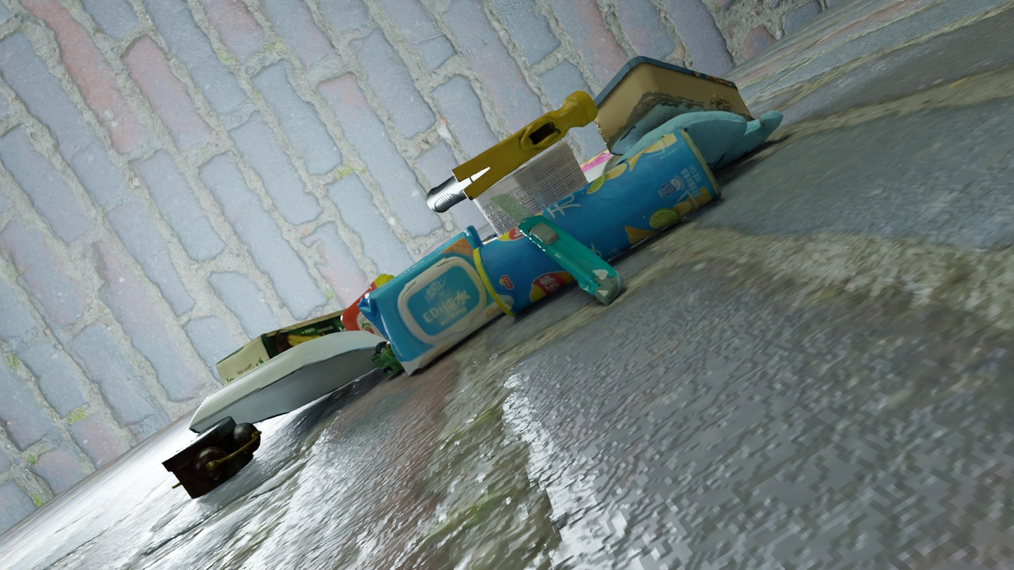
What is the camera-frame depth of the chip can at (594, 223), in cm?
63.8
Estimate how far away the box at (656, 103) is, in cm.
74.8
